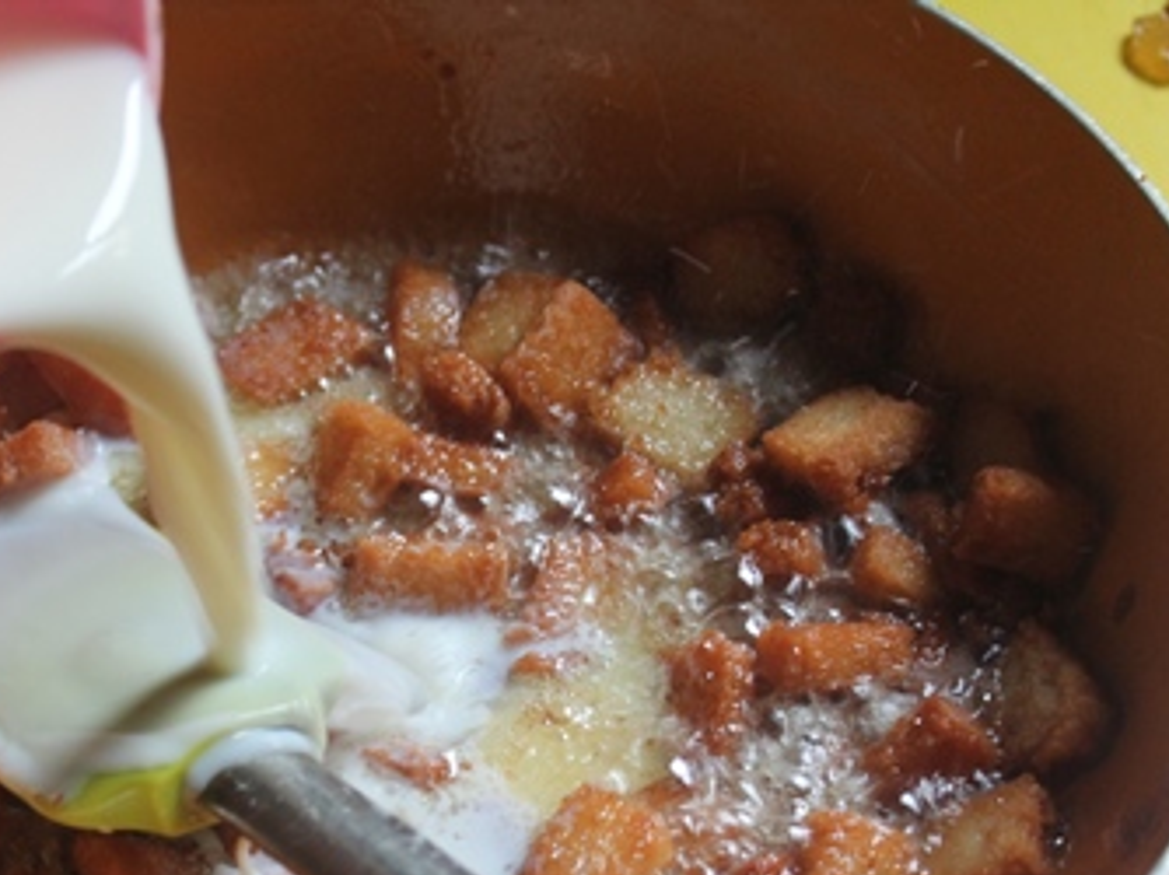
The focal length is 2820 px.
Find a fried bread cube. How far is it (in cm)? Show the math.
Pixel: (428, 575)
Opposite edges: (348, 572), (509, 579)
Apparent span = sqrt((509 - 348)^2 + (579 - 572)^2) = 161 px
Physical span: about 2.1 cm
Distance from the camera = focal length * physical span / apparent span = 2820 * 2.1 / 161 = 36.8 cm
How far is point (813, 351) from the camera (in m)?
0.393
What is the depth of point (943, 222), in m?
0.375
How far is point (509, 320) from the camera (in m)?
0.396
